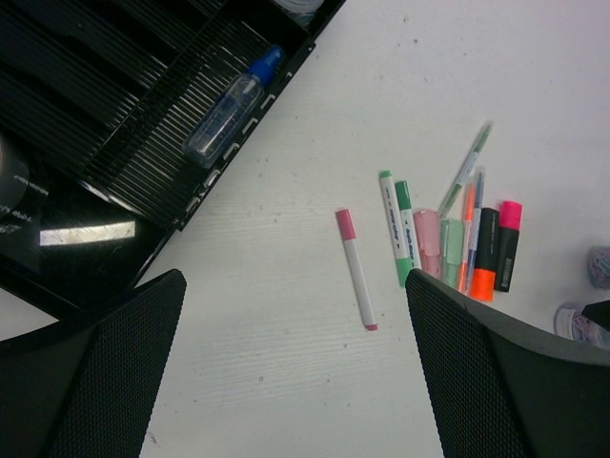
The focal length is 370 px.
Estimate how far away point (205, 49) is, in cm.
33.2
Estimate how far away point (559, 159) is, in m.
0.484
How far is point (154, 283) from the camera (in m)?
0.125
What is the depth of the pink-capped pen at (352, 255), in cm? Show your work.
Physical size ≈ 12.3 cm
Edge pixels: (341, 209), (371, 330)
Apparent size = sqrt((371 - 341)^2 + (330 - 209)^2) = 125 px
Depth = focal length * physical size / apparent size = 370 * 12.3 / 125 = 36.4 cm
